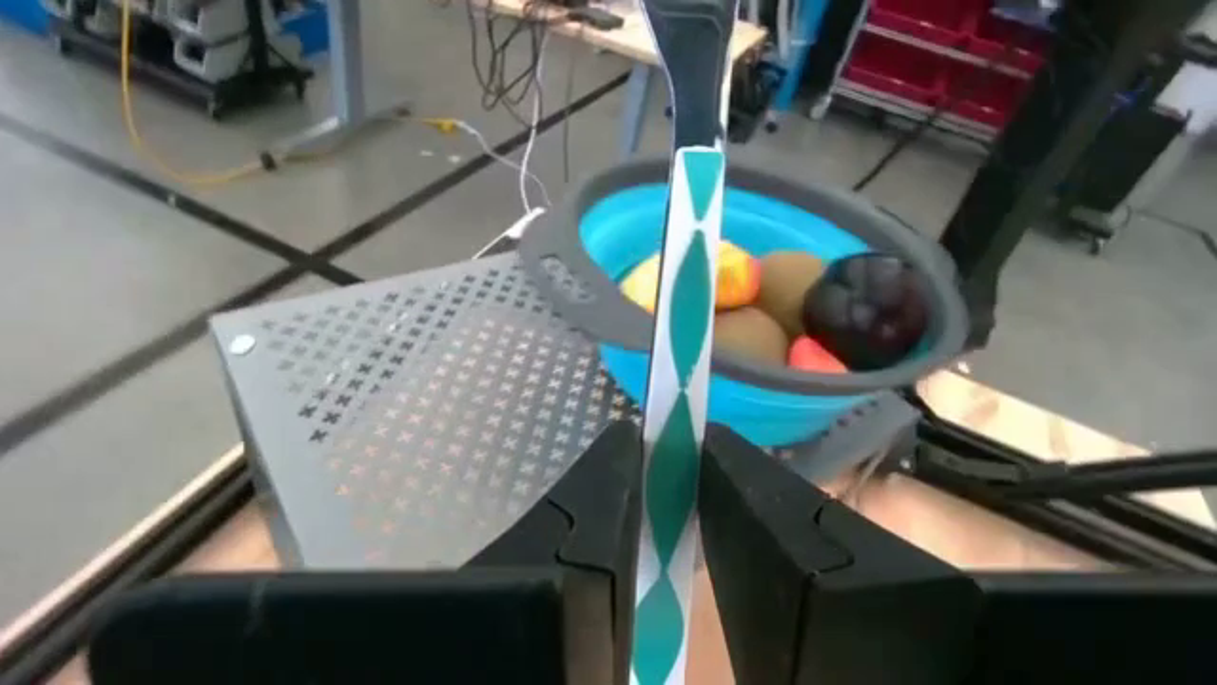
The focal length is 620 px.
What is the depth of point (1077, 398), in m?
2.161
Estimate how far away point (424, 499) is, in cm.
25.1
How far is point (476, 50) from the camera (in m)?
3.399
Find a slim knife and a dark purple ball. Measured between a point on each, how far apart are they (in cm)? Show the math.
Slim knife: pixel (670, 343), depth: about 9.8 cm
Dark purple ball: pixel (873, 303), depth: about 27.5 cm
Offset across the image: about 10.9 cm
Depth offset = 27.5 - 9.8 = 17.7 cm
Distance = sqrt(offset across the image^2 + depth offset^2) = sqrt(10.9^2 + 17.7^2) = 20.8 cm
